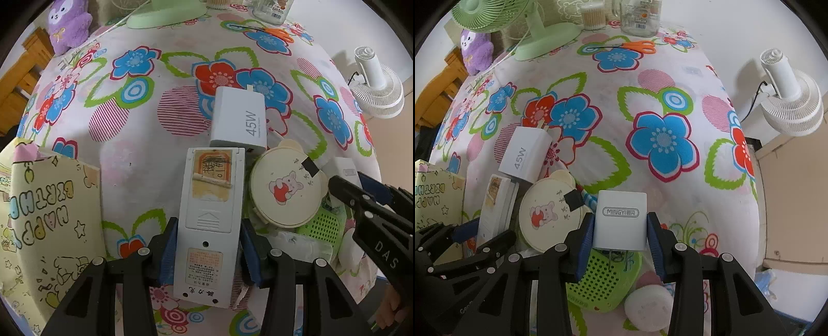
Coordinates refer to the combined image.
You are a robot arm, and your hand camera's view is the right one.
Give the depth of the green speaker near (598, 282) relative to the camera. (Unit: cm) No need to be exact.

roughly 12cm

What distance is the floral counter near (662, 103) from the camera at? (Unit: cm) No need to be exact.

roughly 18cm

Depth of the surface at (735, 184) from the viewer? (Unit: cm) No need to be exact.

roughly 15cm

